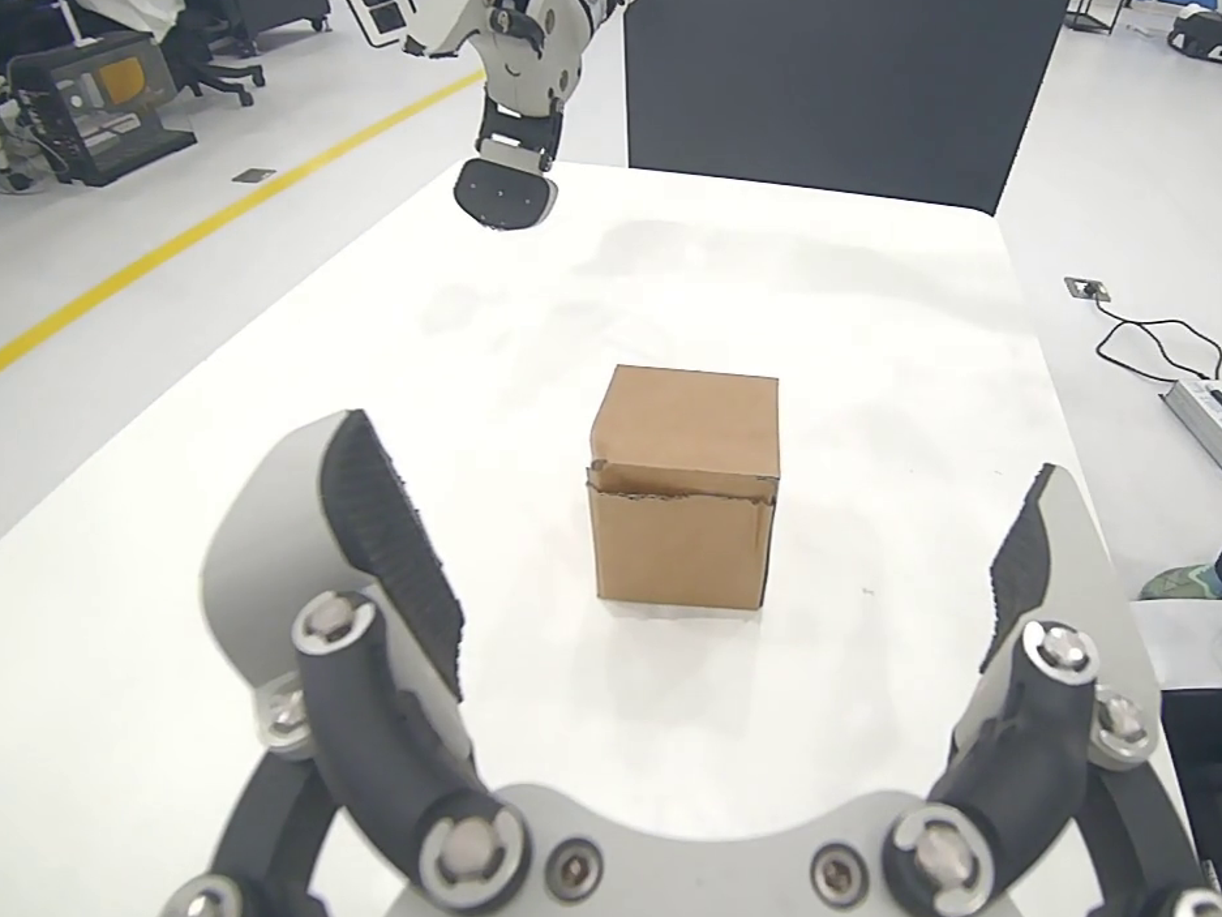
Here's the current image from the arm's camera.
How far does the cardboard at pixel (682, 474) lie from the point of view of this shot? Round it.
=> 24 cm.
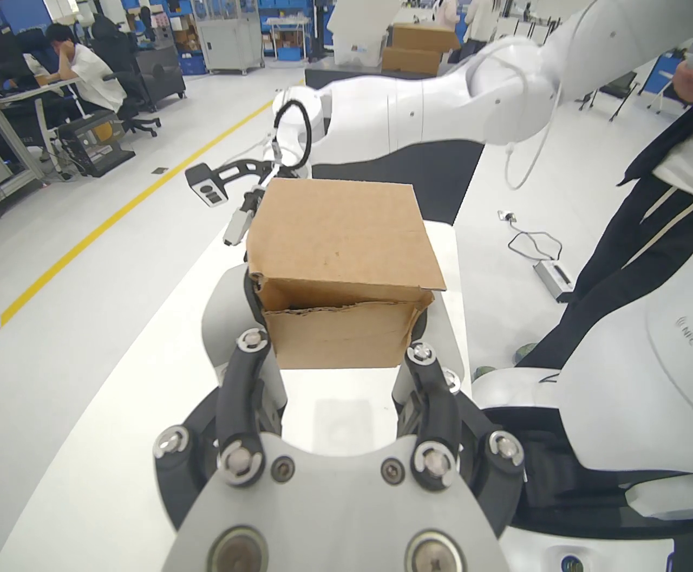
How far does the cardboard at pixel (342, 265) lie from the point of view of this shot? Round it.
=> 10 cm.
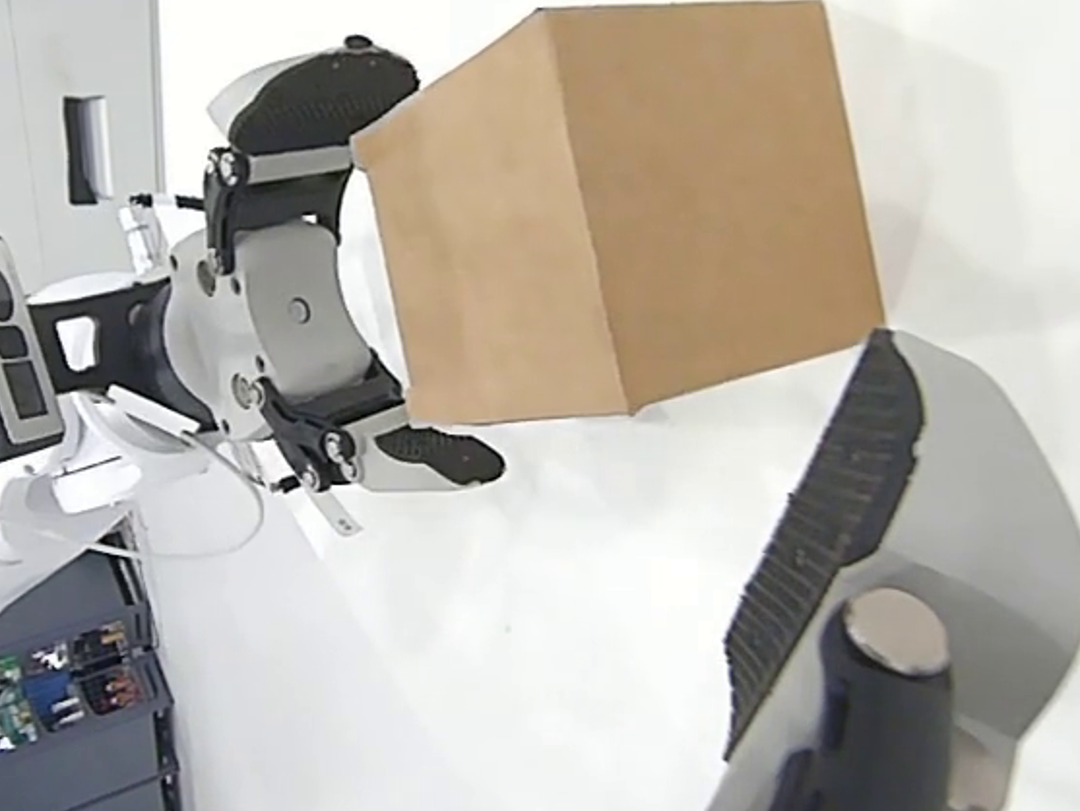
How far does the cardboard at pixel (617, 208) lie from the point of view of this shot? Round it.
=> 18 cm.
